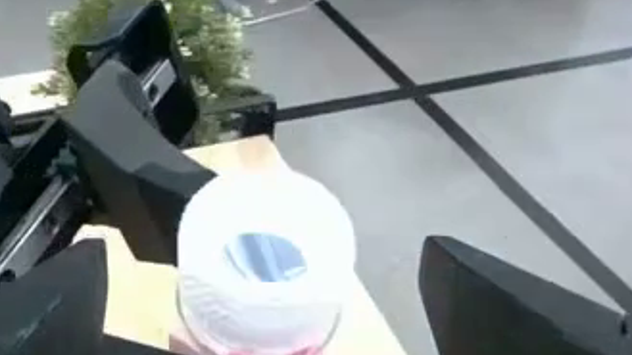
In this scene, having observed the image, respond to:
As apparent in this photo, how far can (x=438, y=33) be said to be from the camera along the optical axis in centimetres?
270.9

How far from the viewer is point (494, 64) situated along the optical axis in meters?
2.544

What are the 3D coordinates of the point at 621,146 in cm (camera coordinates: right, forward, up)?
(96.4, 220.1, 10.3)

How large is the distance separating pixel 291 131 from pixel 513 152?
70.6 cm

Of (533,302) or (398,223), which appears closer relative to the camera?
(533,302)

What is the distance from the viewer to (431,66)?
249.1 cm

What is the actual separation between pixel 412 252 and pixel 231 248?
5.427 feet

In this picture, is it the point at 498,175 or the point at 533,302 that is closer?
the point at 533,302

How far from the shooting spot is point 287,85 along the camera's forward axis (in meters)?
2.299

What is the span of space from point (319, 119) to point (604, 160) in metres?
0.887

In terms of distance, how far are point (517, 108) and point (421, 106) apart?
0.331 metres

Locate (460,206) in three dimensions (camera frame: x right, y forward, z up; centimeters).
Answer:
(40.1, 189.6, -8.1)

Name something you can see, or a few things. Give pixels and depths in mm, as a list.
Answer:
- cap [262,252]: 111 mm

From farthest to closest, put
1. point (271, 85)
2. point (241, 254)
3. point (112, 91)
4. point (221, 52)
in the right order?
point (271, 85)
point (221, 52)
point (112, 91)
point (241, 254)

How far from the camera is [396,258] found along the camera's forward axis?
5.604 feet

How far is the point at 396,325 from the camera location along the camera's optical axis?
5.072 ft

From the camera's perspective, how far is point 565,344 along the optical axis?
0.076 meters

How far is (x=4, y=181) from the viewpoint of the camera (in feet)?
0.532
